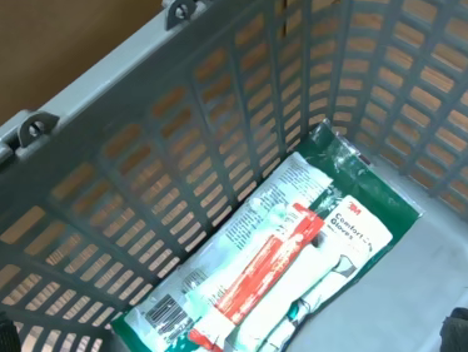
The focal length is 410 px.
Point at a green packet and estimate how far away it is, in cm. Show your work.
Position in the image: (323, 178)
Endpoints: (219, 230), (306, 319)
Size in pixels = √((306 - 219)² + (319 - 230)²) = 124 px
Physical size ≈ 11.5 cm
Depth = focal length × physical size / size in pixels = 410 × 11.5 / 124 = 38.0 cm
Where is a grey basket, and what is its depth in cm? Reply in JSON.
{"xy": [459, 64], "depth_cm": 27.9}
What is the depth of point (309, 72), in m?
0.344
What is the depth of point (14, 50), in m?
0.289
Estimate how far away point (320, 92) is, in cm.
37.4
